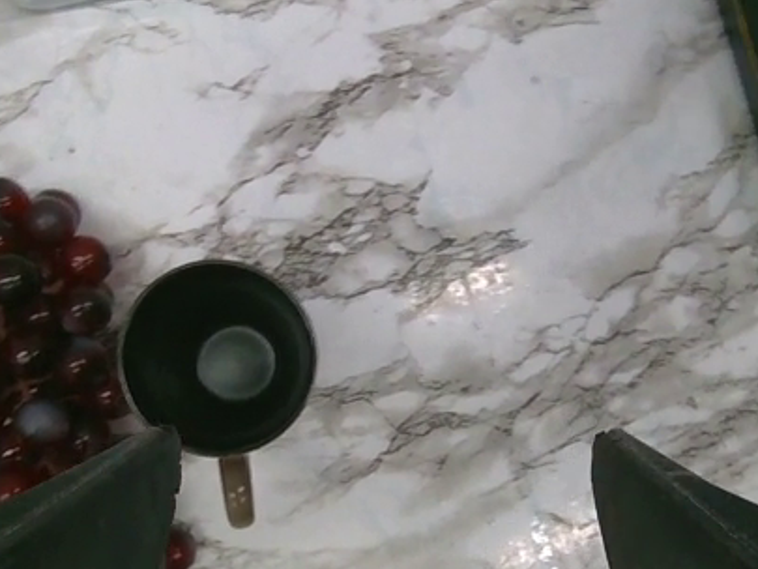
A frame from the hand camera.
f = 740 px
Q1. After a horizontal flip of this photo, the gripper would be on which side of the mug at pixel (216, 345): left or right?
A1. Left

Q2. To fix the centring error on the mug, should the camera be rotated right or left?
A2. Left

